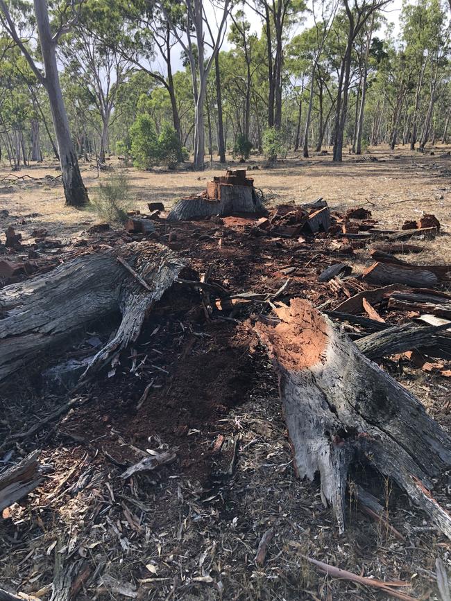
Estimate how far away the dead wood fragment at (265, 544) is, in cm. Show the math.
Edges: (272, 527), (259, 566)
True size ≈ 19.9 cm
Size in the image = √((272 − 259)² + (566 − 527)²) = 41 px
Focal length ≈ 380 px
Depth = focal length × true size ÷ size in the image = 380 × 19.9 ÷ 41 = 184.4 cm
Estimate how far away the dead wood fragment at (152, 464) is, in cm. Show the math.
Edges: (120, 475), (176, 455)
True size ≈ 35.7 cm
Size in the image = √((176 − 120)² + (475 − 455)²) = 59 px
Depth = focal length × true size ÷ size in the image = 380 × 35.7 ÷ 59 = 229.9 cm
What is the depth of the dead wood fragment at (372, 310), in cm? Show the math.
Edges: (362, 298), (385, 323)
True size ≈ 31.1 cm
Size in the image = √((385 − 362)² + (323 − 298)²) = 34 px
Depth = focal length × true size ÷ size in the image = 380 × 31.1 ÷ 34 = 347.6 cm
